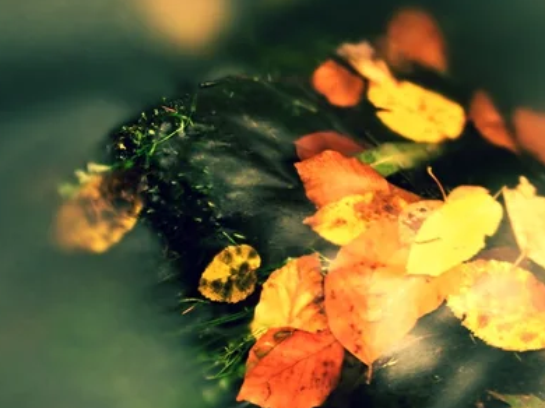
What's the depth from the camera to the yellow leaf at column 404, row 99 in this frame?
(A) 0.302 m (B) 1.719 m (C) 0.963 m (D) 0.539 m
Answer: (D) 0.539 m
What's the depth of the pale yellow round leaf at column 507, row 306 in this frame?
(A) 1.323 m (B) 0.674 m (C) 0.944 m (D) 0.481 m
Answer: (D) 0.481 m
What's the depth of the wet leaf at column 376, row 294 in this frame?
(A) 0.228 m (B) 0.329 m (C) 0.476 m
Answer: (C) 0.476 m
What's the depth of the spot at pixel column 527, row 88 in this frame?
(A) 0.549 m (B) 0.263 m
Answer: (A) 0.549 m
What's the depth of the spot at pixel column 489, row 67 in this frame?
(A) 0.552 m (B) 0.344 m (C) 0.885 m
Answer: (A) 0.552 m
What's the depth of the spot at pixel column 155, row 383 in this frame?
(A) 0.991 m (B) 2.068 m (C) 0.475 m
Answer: (C) 0.475 m
